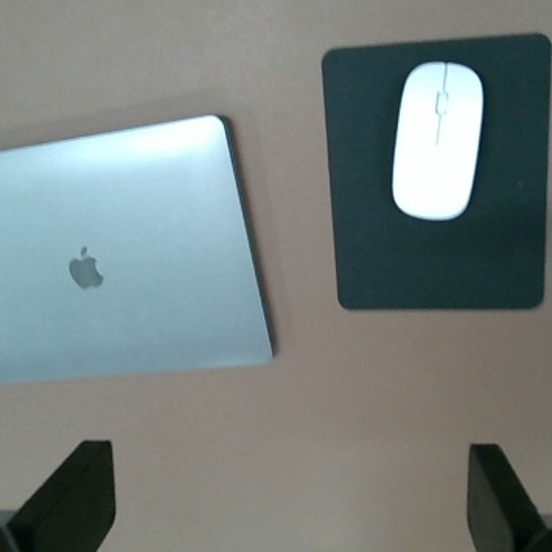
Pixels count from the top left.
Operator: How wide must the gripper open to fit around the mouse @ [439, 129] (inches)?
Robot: Just about 2.2 inches.
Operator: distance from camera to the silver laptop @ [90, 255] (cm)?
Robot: Roughly 51.6 centimeters from the viewpoint.
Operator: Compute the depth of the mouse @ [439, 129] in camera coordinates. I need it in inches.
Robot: 16.6 inches.
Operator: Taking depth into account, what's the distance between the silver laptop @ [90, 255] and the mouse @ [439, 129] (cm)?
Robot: Somewhere around 31.0 centimeters.
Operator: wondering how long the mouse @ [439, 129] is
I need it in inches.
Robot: close to 4.5 inches
